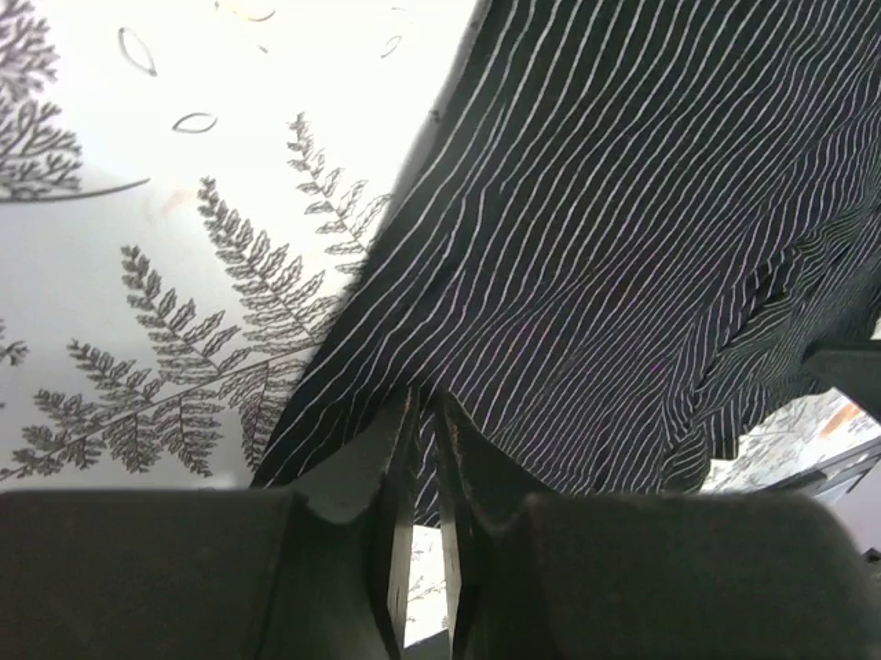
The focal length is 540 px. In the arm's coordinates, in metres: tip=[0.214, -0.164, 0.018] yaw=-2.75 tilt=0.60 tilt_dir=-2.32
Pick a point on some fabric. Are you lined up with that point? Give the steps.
Fabric: at (638, 220)
Going straight down, the gripper lands at: (421, 396)
Offset right in the picture ~ 0.071 m
Offset up in the picture ~ 0.038 m
Picture right, in the arm's axes = (cos(yaw), sin(yaw)) = (cos(-2.75), sin(-2.75)) = (-0.924, -0.382)
Picture up, in the arm's axes = (-sin(yaw), cos(yaw)) = (0.382, -0.924)
Move = offset right * picture right + offset up * picture up = 0.071 * (-0.924, -0.382) + 0.038 * (0.382, -0.924) = (-0.051, -0.062) m
New position = tip + move = (0.214, -0.164) + (-0.051, -0.062) = (0.163, -0.226) m
Distance to move = sqrt((-0.051)**2 + (-0.062)**2) = 0.080 m
Lined up (within 0.02 m)? 0.080 >= 0.02, so no
